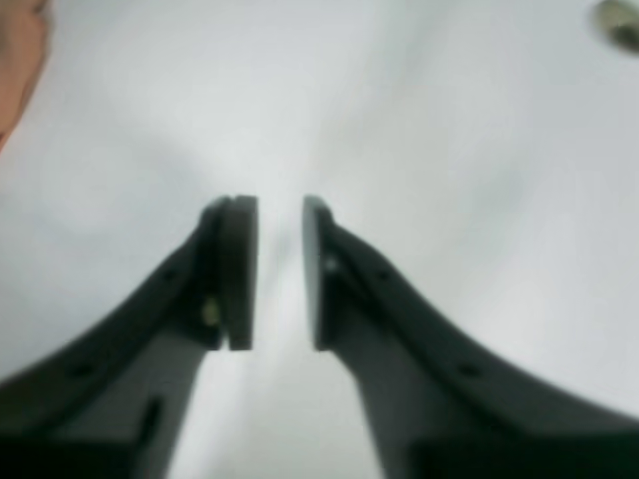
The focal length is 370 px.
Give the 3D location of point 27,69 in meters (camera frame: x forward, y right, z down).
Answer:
(0.336, -0.296, -0.173)

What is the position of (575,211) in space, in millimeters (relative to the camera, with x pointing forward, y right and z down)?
(293, 188, -21)

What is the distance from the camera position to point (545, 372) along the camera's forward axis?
26.7cm

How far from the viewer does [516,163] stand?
0.30 metres

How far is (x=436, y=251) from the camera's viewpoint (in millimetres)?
289

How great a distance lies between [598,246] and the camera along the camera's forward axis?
28.6 cm

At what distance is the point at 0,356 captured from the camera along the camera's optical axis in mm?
279

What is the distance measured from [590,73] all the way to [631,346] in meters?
0.22

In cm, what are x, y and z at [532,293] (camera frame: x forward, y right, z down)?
(27.9, 15.1, 3.8)

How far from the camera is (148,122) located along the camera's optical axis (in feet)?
1.07

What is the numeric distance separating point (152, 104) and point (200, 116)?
0.05m

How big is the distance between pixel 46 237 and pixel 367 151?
0.976 feet

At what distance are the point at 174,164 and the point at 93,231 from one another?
94 millimetres

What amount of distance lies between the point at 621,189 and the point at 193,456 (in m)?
0.38

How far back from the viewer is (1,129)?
0.32 metres

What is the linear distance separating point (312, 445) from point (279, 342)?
76 mm

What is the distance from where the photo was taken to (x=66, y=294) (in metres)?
0.29

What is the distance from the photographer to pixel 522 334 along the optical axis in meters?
0.27
